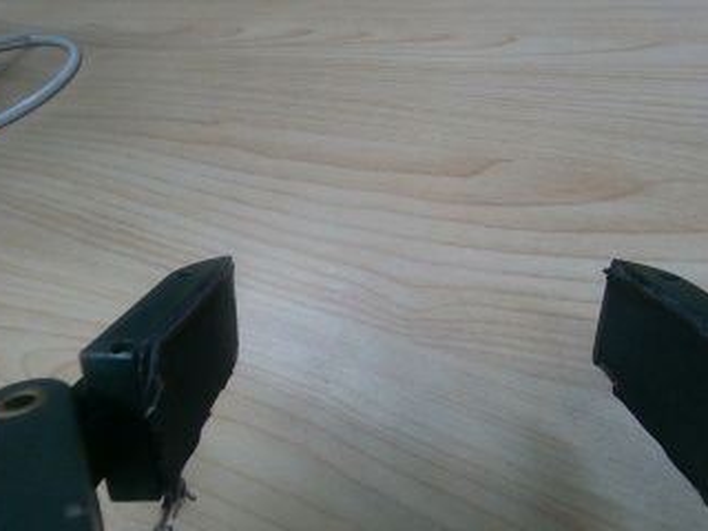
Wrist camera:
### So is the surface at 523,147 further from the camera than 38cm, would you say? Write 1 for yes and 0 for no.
0

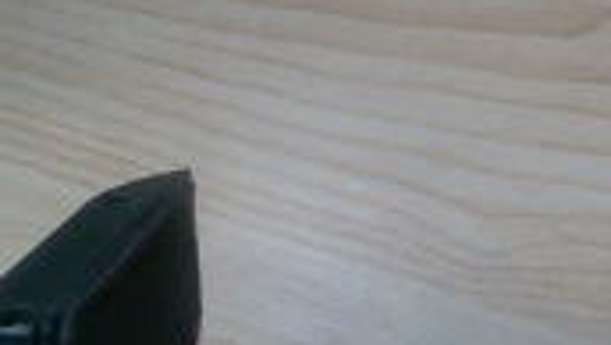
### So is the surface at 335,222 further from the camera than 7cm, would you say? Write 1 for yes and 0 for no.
1

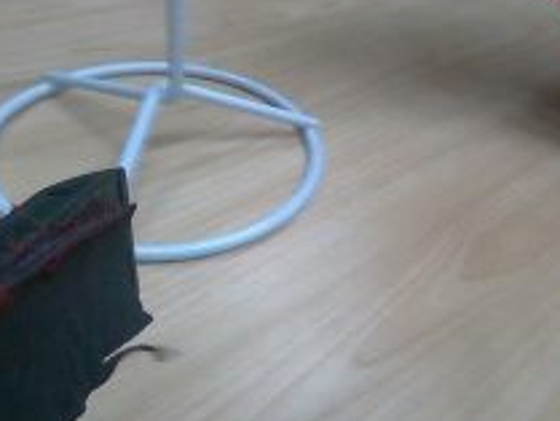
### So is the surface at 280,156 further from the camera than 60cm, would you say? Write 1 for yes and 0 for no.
0

